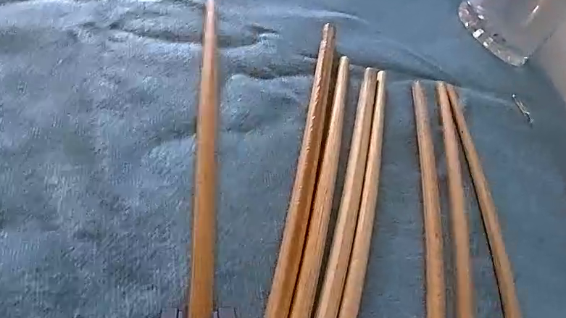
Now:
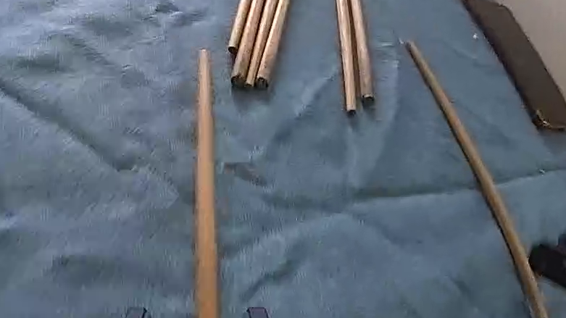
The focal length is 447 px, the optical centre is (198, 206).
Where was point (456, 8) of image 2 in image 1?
out of view
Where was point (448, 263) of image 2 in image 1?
out of view
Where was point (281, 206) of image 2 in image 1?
out of view
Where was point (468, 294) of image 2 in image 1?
out of view
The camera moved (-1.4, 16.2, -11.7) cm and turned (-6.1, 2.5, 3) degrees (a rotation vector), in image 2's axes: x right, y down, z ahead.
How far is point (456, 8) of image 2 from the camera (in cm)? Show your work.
In image 1: out of view, so can't triangulate
Depth ≈ 33.8 cm
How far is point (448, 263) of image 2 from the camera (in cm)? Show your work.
In image 1: out of view, so can't triangulate
Depth ≈ 20.0 cm
